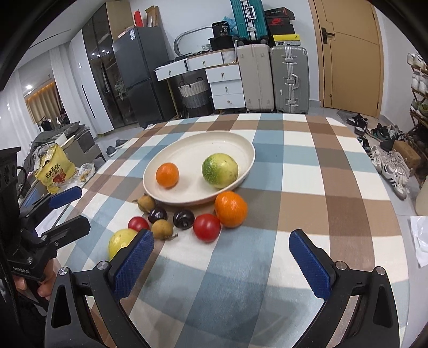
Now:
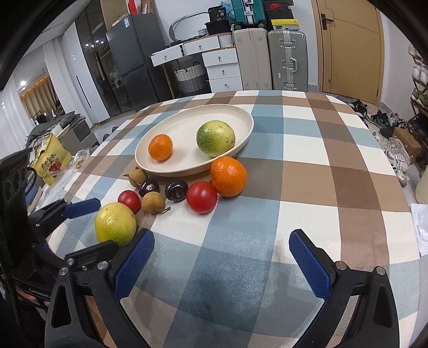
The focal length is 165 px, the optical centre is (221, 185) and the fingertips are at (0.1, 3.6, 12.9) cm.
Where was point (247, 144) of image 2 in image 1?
[248, 175]
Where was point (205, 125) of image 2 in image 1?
[211, 157]
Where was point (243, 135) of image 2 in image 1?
[245, 167]
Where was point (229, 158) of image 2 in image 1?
[232, 193]
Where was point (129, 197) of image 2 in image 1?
[139, 223]
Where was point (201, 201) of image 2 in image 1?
[206, 232]
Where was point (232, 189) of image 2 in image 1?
[234, 221]
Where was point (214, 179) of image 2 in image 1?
[218, 212]
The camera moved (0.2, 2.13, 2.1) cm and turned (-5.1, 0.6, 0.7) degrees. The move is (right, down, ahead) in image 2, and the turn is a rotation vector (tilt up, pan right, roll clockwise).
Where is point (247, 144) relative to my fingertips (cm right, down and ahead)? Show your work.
Same point in image 1: (248, 175)
Lens distortion: small
Corrected for the turn = (248, 175) rotated by (5.1, -0.6, -0.7) degrees = (246, 160)
Shift in y = 160 - 144 = 16 px
Pixels from centre = 160 - 185 = -25 px
Depth = (focal length * move down - pixels from centre * move ahead) / shift = (165 * 2.13 - (-25) * 2.1) / 16 = (351.45 - (-52.5)) / 16 = 403.95 / 16 = 25.2 cm
Right of the camera = (x - centre x) * depth / focal length = (247 - 221) * 25.2 / 165 = 4.0 cm
Down from the camera = (y - centre y) * depth / focal length = (144 - 185) * 25.2 / 165 = -6.3 cm
From the fingertips = (right, down, depth) - fingertips = (4.0, -6.3, 25.2) - (0.1, 3.6, 12.9) = (3.9, -9.9, 12.3) cm
Between the fingers? no
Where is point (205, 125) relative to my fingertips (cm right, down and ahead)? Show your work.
Same point in image 1: (211, 157)
Lens distortion: too large to triangulate
Estimated depth ≈ 21.6 cm
Right of the camera ≈ -2.2 cm
Down from the camera ≈ -8.3 cm
From the fingertips = (right, down, depth) - fingertips = (-2.2, -8.3, 21.6) - (0.1, 3.6, 12.9) = (-2.3, -11.9, 8.7) cm
Between the fingers? no
